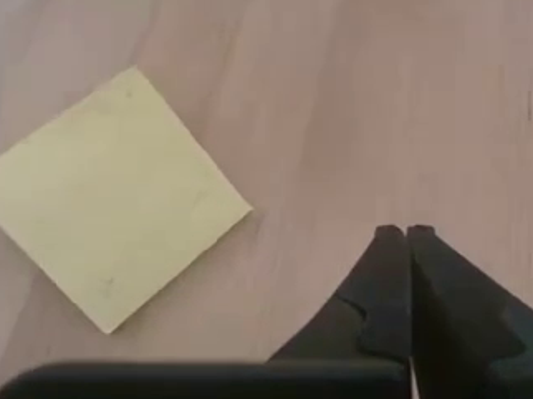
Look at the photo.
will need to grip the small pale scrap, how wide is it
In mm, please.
~75 mm
